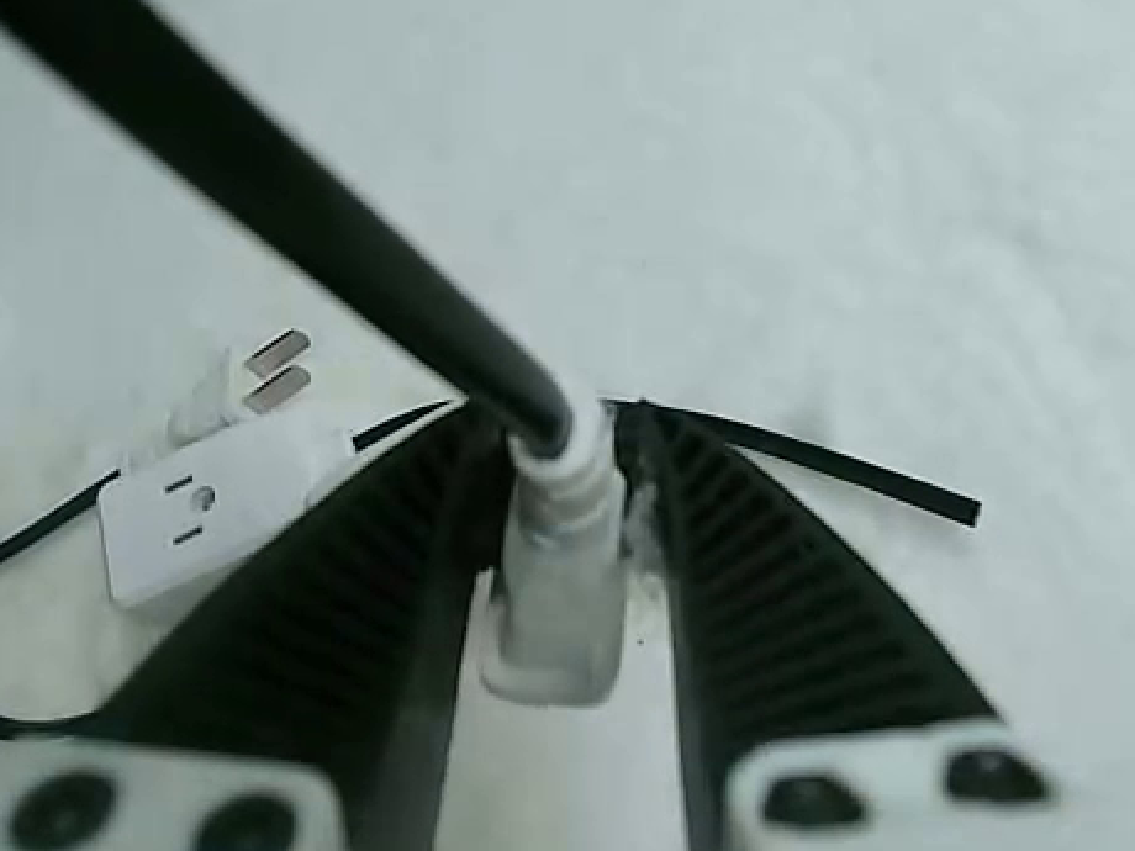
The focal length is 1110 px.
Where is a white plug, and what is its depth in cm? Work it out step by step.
Pixel: (556, 573)
Edge pixels: (504, 545), (631, 563)
Apparent size = √((631 - 504)² + (563 - 545)²) = 128 px
True size ≈ 1.4 cm
Depth = focal length · true size / apparent size = 1110 · 1.4 / 128 = 12.1 cm
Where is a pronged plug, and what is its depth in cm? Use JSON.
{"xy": [257, 368], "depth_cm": 24.7}
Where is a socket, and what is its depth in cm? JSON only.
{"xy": [191, 521], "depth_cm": 22.3}
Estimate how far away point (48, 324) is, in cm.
28.7
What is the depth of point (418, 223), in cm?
26.8
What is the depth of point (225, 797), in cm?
7.3
